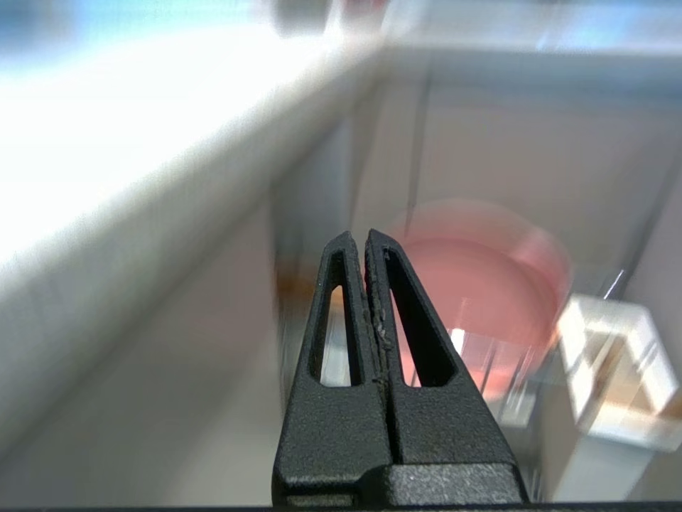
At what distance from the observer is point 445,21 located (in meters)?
0.539

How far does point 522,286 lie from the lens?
1.758ft

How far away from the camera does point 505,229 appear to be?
645mm

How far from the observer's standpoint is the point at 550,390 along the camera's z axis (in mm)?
504

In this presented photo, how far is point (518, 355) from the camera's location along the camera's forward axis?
51.7cm

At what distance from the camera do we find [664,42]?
0.482 m

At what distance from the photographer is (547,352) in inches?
20.11
